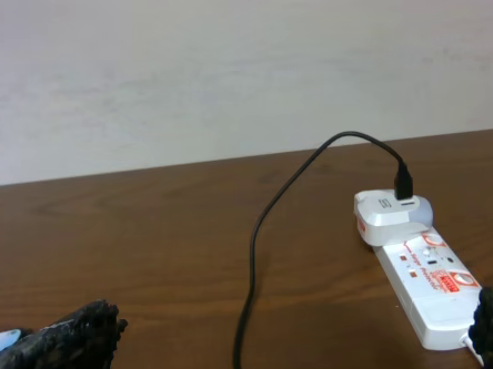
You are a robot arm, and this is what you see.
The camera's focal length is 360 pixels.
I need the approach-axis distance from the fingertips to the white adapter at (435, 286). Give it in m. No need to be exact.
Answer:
0.16 meters.
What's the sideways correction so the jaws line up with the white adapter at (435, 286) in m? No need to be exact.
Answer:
Right: 0.12 meters.
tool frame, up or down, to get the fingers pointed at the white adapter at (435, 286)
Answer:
Down.
